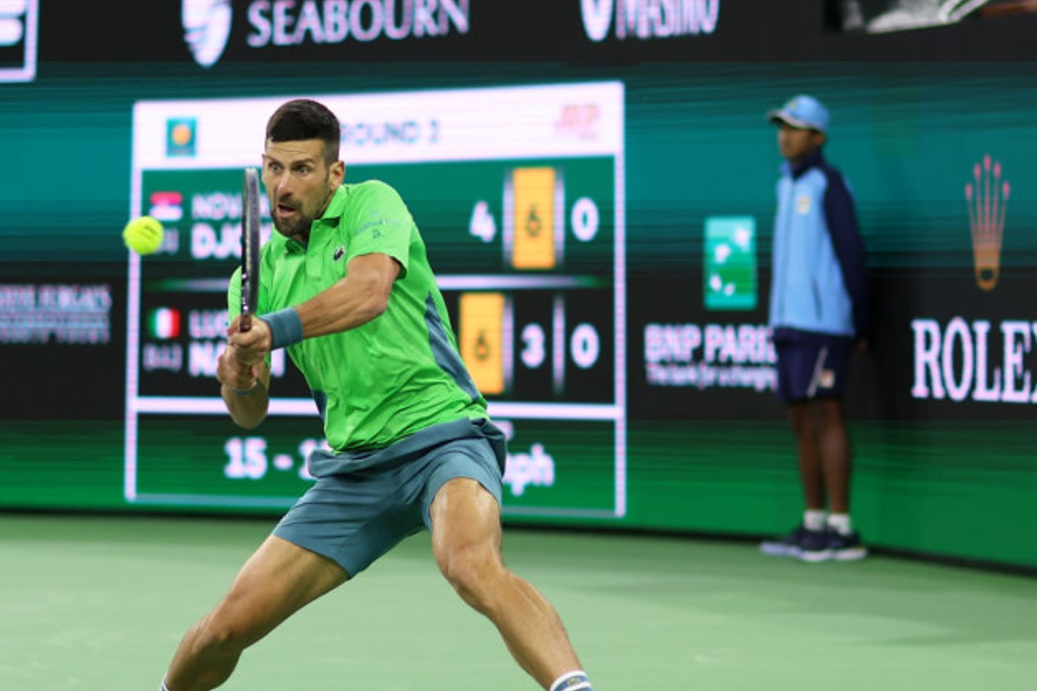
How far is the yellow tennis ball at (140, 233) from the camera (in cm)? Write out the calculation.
Endpoints: (121, 236), (164, 236)
True size ≈ 15.8 cm
Apparent size = 164 − 121 = 43 px
Focal length ≈ 3960 px
Depth = focal length × true size ÷ apparent size = 3960 × 15.8 ÷ 43 = 1455.1 cm
